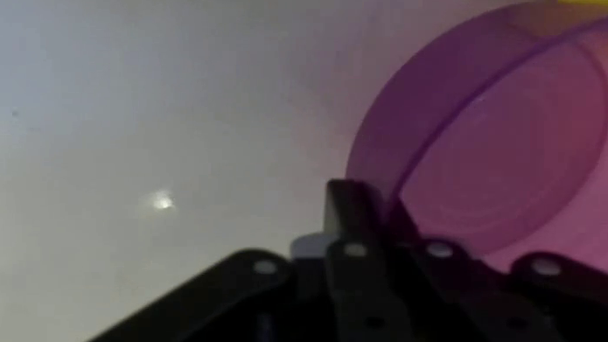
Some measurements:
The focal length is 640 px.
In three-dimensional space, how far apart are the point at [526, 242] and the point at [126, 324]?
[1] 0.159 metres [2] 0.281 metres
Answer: 1
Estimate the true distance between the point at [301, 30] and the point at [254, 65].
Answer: 0.017 metres
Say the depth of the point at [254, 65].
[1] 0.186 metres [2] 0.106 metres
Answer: 1
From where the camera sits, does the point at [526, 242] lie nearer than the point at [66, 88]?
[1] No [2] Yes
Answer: 1
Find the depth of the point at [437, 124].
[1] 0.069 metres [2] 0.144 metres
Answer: 2
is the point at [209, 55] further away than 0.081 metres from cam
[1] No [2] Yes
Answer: 2
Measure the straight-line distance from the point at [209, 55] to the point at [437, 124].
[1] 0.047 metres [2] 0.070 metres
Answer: 2
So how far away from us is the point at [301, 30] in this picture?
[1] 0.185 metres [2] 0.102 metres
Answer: 1
